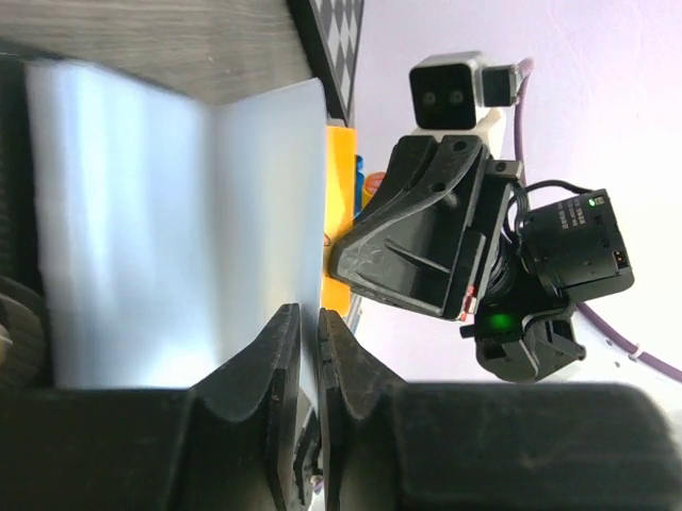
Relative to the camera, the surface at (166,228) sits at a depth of 192 mm.
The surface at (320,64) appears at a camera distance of 429 mm.
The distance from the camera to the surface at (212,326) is 225 mm.
